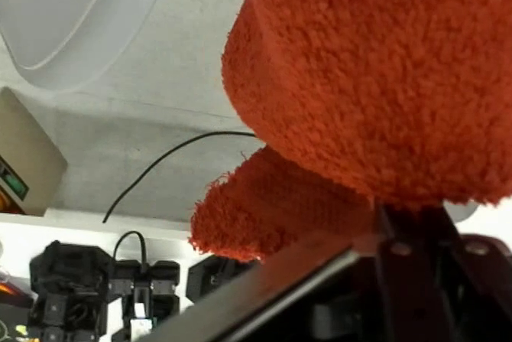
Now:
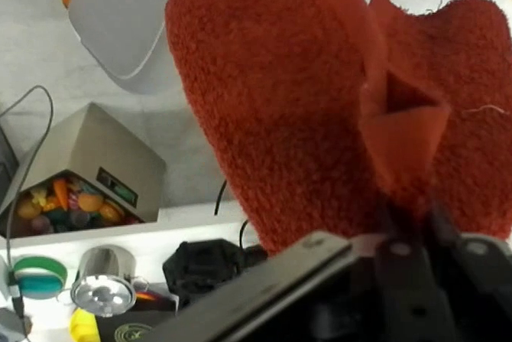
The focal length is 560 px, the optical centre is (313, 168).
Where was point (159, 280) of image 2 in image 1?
[22, 274]
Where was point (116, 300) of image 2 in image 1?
out of view
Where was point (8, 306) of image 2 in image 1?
out of view
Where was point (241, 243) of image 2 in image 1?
[115, 255]
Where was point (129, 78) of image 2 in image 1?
[32, 70]
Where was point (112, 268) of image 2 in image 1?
out of view
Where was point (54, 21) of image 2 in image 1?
out of view
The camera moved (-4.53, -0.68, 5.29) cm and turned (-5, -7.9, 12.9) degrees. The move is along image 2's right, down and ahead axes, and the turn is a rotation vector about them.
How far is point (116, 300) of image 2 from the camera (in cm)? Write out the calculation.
In image 1: out of view, so can't triangulate
Estimated depth: about 89.0 cm
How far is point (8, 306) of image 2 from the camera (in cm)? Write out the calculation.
In image 1: out of view, so can't triangulate
Estimated depth: about 90.6 cm
